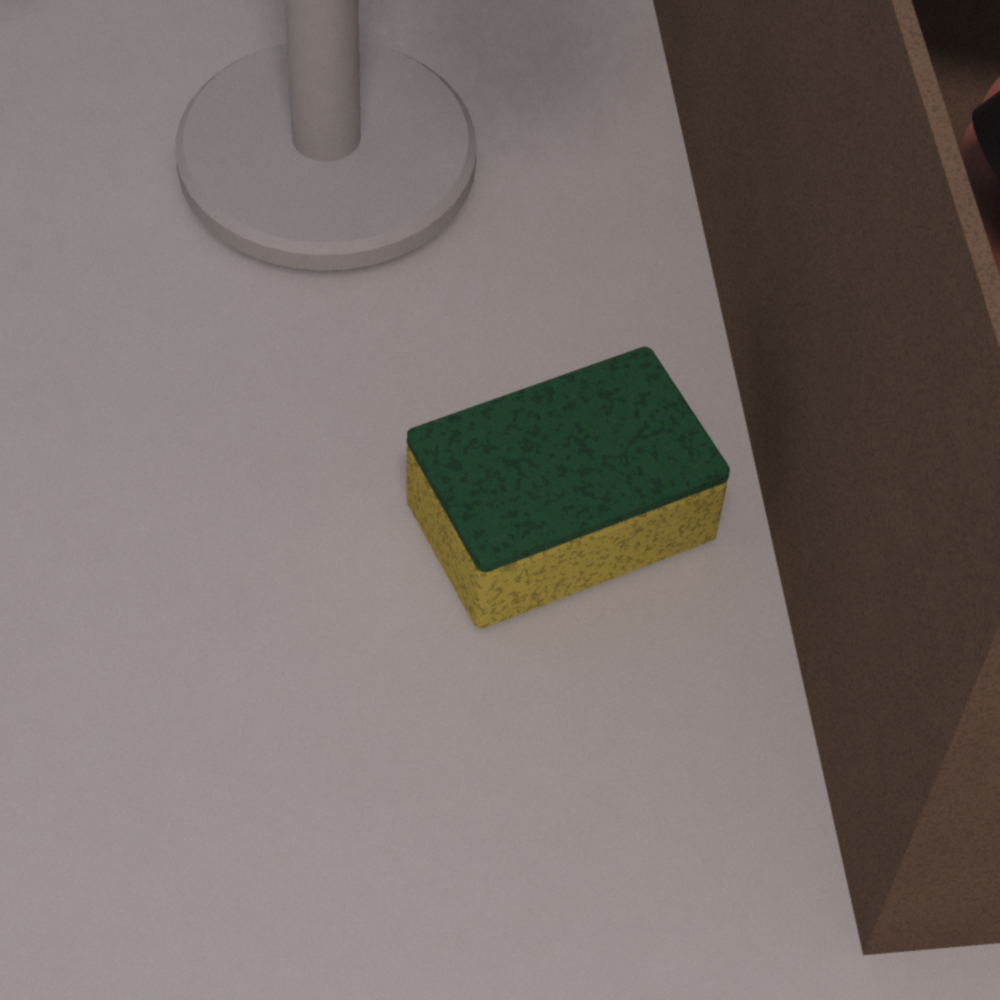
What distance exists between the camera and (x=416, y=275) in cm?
76.9

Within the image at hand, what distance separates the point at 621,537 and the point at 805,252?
0.105 meters

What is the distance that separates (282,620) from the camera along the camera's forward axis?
0.685 m

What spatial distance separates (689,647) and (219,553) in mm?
151

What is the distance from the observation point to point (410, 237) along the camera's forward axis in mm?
766

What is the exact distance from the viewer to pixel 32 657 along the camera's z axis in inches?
26.51

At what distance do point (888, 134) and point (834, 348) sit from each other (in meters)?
0.083

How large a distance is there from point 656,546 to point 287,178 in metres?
0.196

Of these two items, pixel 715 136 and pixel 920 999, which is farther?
pixel 715 136

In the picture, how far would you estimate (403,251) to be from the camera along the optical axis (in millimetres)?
770

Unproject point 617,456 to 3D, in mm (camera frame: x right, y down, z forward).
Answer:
(36, -13, 679)

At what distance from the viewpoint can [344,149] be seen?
2.554 ft

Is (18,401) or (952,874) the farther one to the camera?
(18,401)

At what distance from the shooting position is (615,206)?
792mm

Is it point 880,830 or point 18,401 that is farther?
point 18,401

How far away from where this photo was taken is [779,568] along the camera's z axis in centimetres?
70.1

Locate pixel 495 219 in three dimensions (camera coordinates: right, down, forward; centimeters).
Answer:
(-0.2, -10.0, 78.6)
